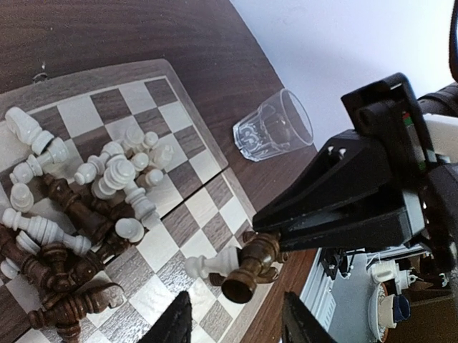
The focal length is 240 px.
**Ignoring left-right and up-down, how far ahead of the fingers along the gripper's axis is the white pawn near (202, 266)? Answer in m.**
Roughly 0.022 m.

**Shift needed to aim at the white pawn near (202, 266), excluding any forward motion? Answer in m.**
Move 0.018 m to the left and 0.001 m up to align with the white pawn near (202, 266).

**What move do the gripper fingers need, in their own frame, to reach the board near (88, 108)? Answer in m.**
Roughly 0.119 m to the left, 0.071 m up and 0.105 m forward.

